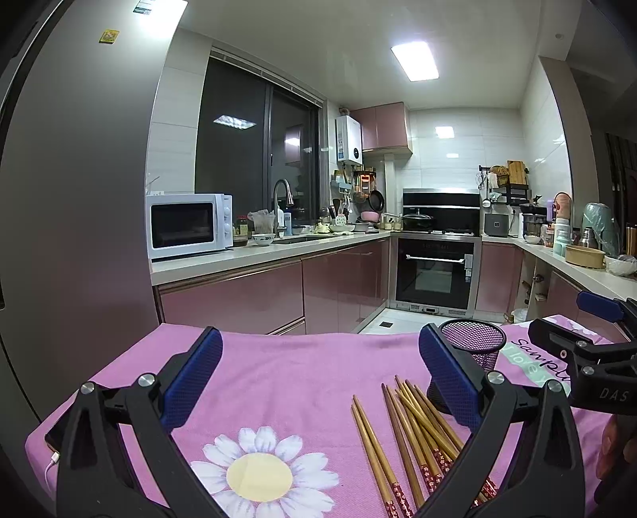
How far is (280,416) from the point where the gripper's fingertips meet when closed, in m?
0.174

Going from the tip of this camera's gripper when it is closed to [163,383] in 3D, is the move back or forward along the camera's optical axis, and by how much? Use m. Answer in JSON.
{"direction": "back", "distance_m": 0.064}

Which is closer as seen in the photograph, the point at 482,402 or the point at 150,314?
the point at 482,402

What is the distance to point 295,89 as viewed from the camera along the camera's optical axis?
6.021 ft

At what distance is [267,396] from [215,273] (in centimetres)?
57.5

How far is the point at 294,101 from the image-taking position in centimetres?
193.9

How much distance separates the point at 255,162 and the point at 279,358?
62.82 inches

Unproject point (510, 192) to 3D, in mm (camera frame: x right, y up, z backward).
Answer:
(1916, 652, -1836)

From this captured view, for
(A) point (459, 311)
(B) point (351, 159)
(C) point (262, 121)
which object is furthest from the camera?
(B) point (351, 159)

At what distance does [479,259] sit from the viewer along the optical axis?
5.782ft

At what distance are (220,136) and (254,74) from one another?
2.240ft

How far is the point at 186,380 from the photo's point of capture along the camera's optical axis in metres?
0.075

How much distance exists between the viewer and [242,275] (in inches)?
33.20

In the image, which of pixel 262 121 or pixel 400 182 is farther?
pixel 400 182

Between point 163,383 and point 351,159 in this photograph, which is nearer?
point 163,383

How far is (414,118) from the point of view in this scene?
2.321 m

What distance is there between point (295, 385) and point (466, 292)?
82.02 inches

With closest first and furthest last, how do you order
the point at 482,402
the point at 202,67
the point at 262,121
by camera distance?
the point at 482,402 < the point at 202,67 < the point at 262,121

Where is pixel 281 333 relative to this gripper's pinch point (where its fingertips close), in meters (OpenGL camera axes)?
(-0.168, -0.297, -0.909)

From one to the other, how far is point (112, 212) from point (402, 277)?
2237mm

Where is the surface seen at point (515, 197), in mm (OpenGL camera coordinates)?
(1958, 603, -1816)

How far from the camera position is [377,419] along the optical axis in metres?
0.218

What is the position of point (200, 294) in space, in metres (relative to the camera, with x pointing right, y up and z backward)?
(-0.372, -0.115, -0.698)

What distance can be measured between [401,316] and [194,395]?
7.372ft

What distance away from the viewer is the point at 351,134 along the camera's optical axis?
2.311m

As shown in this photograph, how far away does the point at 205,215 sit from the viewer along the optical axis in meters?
0.876

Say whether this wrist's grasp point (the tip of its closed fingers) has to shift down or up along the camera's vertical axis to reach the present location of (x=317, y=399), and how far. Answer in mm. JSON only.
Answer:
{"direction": "down", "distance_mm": 133}
